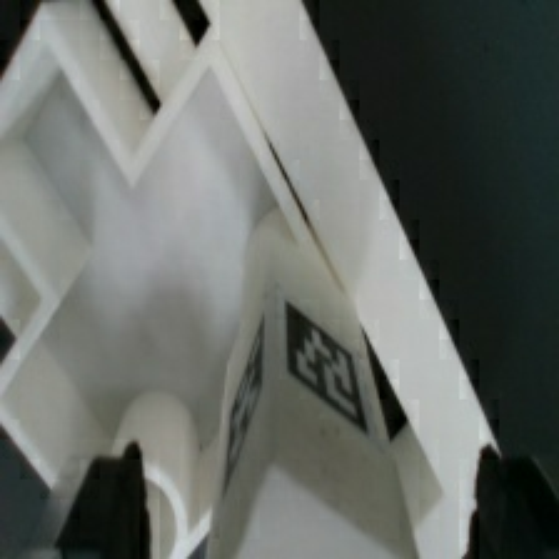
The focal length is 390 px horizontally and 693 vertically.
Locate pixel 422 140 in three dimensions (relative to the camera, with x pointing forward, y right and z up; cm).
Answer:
(14.4, 5.1, 2.7)

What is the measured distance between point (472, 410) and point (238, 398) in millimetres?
85

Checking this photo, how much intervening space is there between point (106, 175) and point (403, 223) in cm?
10.9

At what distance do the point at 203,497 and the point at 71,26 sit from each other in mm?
102

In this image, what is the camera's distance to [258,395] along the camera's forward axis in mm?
81

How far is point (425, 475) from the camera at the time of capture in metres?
0.15

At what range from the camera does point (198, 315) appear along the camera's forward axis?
15.4cm

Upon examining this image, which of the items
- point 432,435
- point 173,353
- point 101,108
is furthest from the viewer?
point 173,353

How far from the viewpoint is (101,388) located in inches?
6.28

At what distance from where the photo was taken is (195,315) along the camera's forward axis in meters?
0.15

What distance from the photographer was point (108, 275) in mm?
149

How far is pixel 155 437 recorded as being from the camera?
14.7cm

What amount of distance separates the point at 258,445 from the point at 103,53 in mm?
92

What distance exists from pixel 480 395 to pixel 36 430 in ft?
0.57

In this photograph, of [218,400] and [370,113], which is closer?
[370,113]

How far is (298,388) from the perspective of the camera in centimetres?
7.8

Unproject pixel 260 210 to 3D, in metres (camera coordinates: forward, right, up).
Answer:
(0.146, -0.008, 0.013)

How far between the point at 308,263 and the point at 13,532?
0.15 metres

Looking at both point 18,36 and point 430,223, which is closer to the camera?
point 18,36

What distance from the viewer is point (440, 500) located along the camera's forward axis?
14.3cm

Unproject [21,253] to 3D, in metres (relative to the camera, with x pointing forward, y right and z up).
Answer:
(0.121, -0.080, 0.004)

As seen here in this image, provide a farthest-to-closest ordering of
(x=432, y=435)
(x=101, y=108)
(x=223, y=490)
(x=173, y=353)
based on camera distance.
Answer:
(x=173, y=353)
(x=432, y=435)
(x=101, y=108)
(x=223, y=490)

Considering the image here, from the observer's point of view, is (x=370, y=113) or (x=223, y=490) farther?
(x=370, y=113)
